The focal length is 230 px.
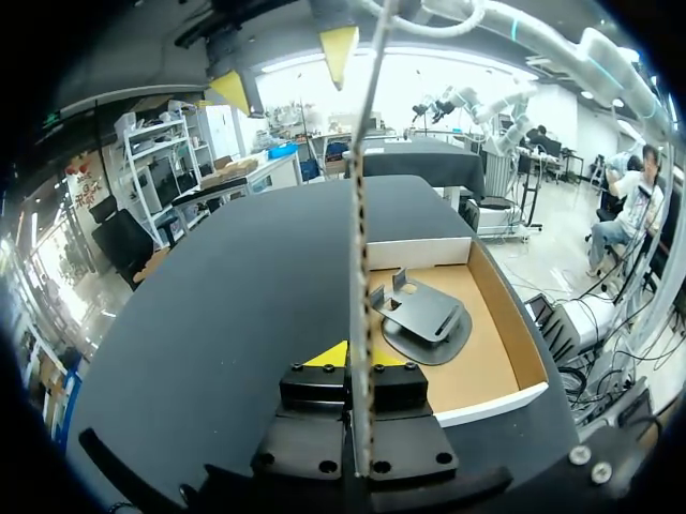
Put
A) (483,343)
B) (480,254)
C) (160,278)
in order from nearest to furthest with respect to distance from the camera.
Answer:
(483,343) < (480,254) < (160,278)

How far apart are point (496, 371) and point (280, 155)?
6.754 ft

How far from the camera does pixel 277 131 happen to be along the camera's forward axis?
4.010 meters

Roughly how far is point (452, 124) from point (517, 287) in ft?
11.313

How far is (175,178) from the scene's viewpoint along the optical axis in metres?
2.167

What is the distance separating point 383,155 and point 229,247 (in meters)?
0.891

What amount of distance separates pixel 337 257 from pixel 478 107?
52.48 inches

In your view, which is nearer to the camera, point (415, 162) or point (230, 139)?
point (415, 162)

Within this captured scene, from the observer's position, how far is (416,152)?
40.30 inches

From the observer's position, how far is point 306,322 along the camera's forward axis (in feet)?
0.782

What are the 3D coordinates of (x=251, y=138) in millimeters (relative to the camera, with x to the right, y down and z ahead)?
(-2078, -2590, 3765)

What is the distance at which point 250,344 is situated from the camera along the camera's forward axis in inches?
8.62

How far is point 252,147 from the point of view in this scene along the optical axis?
384.9cm

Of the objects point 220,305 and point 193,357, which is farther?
point 220,305

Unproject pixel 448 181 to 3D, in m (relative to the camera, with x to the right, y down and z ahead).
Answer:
(0.513, -0.447, 1.075)

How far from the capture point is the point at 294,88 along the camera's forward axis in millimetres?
3447

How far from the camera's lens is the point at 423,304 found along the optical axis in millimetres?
220

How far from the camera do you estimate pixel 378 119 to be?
3.727m

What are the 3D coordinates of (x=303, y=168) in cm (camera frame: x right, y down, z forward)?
(-90.0, -177.3, 382.7)

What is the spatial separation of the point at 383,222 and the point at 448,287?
0.195 m

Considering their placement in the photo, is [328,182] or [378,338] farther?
[328,182]

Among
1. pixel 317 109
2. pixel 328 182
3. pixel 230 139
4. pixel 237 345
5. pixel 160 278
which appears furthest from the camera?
pixel 317 109

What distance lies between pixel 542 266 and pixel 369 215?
1685 mm
